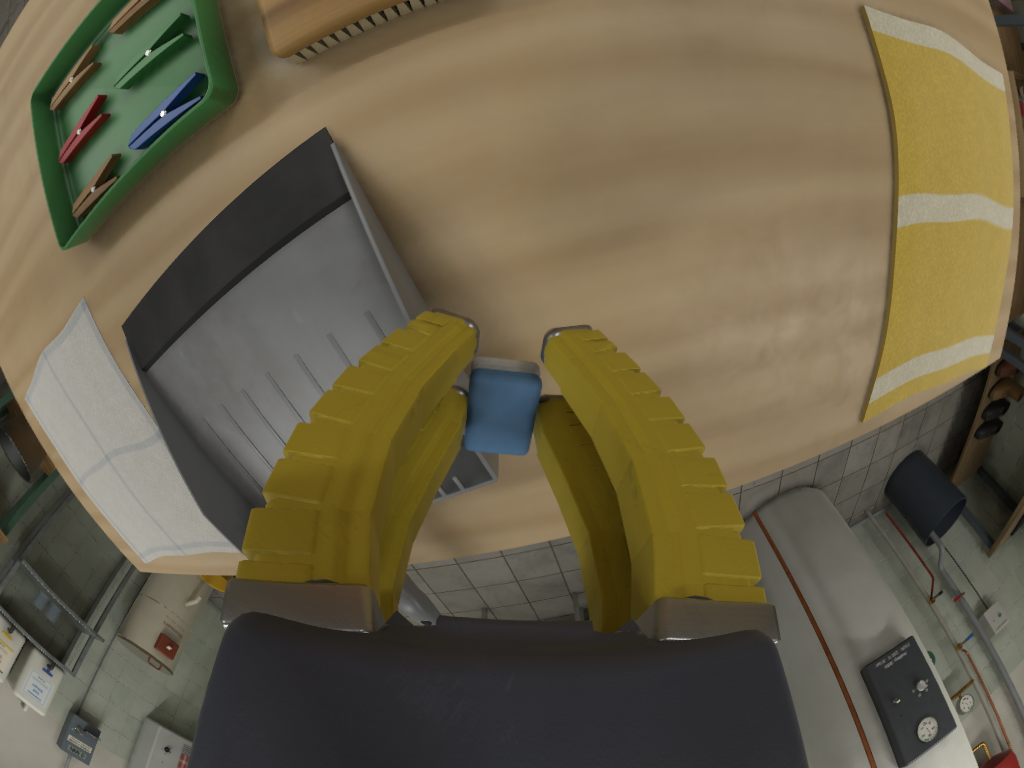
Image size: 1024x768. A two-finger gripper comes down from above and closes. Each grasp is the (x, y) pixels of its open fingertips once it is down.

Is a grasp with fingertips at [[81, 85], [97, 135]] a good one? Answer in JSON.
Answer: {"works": false, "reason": "blocked"}

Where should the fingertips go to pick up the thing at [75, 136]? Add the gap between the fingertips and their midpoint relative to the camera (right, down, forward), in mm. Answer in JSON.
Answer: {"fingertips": [[83, 105], [98, 160]], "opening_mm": 60, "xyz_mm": [-319, -190, 137]}

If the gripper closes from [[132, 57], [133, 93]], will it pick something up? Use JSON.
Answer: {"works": true}

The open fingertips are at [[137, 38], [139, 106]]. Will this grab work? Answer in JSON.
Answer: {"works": true}

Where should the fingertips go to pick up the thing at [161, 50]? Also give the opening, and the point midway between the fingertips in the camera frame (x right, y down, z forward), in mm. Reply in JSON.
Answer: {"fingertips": [[150, 35], [155, 79]], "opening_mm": 40, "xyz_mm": [-234, -213, 122]}

